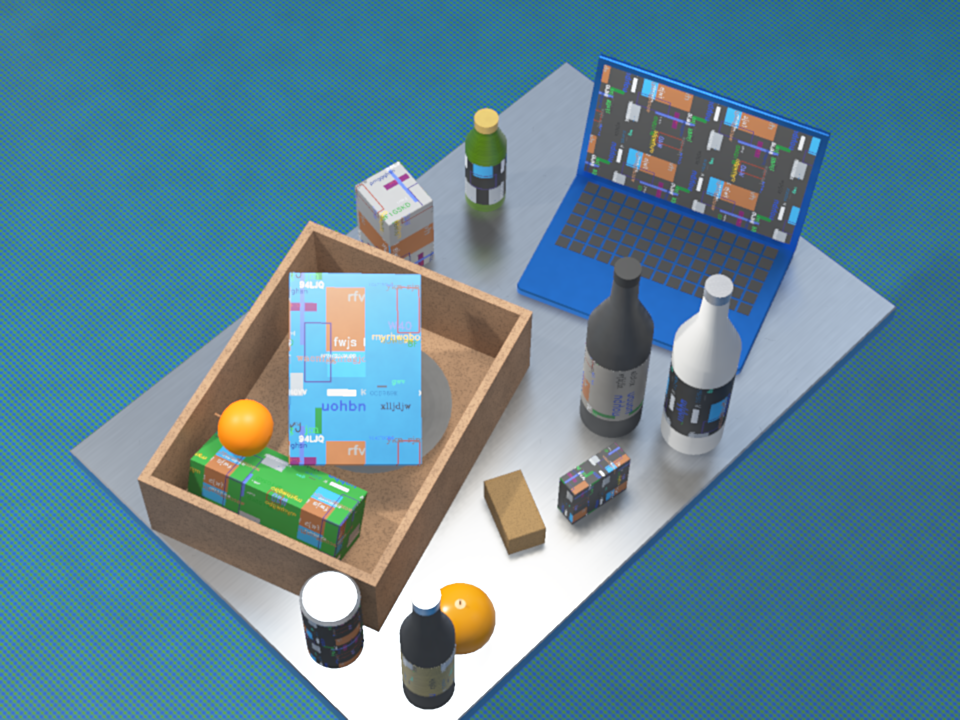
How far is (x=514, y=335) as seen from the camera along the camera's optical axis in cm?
231.3

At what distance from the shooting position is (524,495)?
2291 millimetres

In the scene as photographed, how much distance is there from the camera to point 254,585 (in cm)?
227.0

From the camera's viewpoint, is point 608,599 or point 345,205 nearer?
point 608,599

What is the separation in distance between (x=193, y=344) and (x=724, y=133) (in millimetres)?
1298

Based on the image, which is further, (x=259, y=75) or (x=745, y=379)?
(x=259, y=75)

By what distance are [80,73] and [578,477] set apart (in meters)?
1.866

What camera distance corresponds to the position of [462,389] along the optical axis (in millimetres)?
2410

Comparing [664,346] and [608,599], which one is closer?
[664,346]

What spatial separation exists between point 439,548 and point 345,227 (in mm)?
1372

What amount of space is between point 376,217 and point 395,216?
0.030 meters

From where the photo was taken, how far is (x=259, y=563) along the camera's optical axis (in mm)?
2238

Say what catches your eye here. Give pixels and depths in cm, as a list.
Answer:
- bottle (485,163): 247.4 cm
- book (354,369): 227.4 cm

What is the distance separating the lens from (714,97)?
242.3 centimetres

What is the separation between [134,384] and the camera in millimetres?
3392

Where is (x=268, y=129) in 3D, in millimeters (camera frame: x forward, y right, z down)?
(3695, -396, -432)

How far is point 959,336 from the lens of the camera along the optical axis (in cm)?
345.7

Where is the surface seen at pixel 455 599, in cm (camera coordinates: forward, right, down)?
(218.0, -2.7, 26.4)
